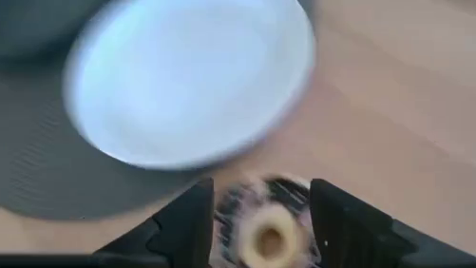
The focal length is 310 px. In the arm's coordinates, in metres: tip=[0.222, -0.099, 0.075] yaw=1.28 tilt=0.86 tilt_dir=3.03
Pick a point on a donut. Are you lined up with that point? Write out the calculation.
Donut: at (264, 237)
Spot straight below the gripper: (283, 242)
Error right in the picture ≈ -0.011 m
Error up in the picture ≈ 0.004 m
Picture right, in the arm's axes = (cos(yaw), sin(yaw)) = (cos(1.28), sin(1.28)) = (0.287, 0.958)
Picture up, in the arm's axes = (-sin(yaw), cos(yaw)) = (-0.958, 0.287)
Move = error right × picture right + error up × picture up = -0.011 × (0.287, 0.958) + 0.004 × (-0.958, 0.287) = (-0.007, -0.009) m
Goal = tip + move = (0.222, -0.099) + (-0.007, -0.009) = (0.215, -0.108) m
Length of the move = √((-0.007)² + (-0.009)²) = 0.011 m
Lined up (within 0.02 m)? 0.011 < 0.02, so yes
